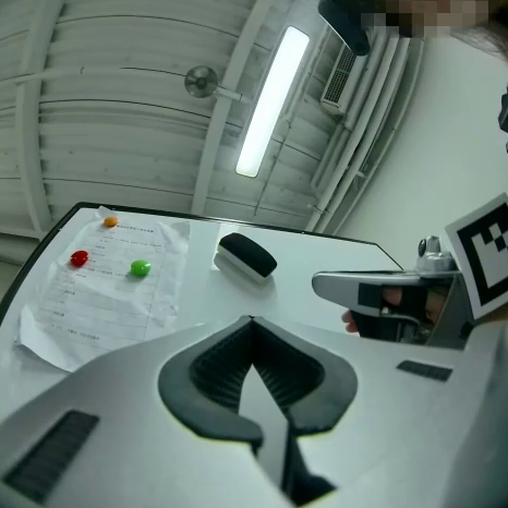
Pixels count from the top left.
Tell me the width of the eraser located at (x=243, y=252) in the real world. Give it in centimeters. 5.7 centimeters
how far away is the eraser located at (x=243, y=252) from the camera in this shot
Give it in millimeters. 292 millimeters
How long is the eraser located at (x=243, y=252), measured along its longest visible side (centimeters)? 11.0 centimeters
